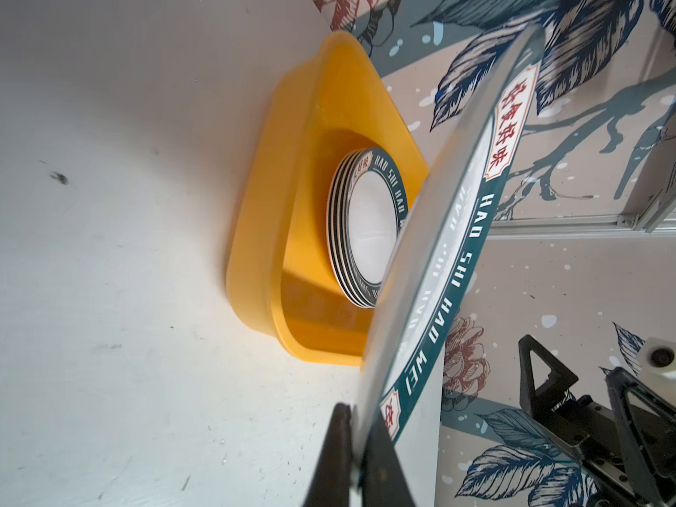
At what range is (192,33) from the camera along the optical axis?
20.7cm

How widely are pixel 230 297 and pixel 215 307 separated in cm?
1.7

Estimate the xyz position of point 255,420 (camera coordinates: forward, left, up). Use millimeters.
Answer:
(256, 69, -132)

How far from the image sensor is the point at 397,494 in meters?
0.061

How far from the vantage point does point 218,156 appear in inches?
8.82

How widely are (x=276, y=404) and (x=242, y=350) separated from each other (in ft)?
0.222

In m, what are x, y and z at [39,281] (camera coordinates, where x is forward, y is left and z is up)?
(0.149, 0.143, -0.012)

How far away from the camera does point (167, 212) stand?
7.71 inches

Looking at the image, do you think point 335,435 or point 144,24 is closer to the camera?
point 335,435

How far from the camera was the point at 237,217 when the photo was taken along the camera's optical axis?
0.238 metres

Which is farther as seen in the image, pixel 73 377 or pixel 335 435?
pixel 73 377

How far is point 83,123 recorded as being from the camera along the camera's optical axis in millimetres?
161

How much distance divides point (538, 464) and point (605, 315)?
34.7 centimetres

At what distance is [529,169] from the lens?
56.5 centimetres

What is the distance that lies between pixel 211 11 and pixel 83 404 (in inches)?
9.81

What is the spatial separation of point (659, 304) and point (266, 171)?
0.842m

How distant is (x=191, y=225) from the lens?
0.684 ft

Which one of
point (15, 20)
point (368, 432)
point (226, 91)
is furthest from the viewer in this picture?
point (226, 91)

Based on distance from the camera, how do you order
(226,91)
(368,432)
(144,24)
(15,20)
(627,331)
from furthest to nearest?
(627,331), (226,91), (144,24), (15,20), (368,432)

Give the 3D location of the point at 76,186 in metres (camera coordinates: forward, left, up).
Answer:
(0.159, 0.135, 0.033)

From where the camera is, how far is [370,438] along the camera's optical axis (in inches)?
3.01

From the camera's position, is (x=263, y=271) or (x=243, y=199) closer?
(x=263, y=271)

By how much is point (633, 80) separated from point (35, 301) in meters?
0.610
